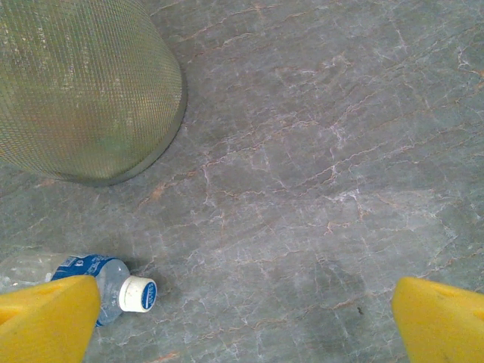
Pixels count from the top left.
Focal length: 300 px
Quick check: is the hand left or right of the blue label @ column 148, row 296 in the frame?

right

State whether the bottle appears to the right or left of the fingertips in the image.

left

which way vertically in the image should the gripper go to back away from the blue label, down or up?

up

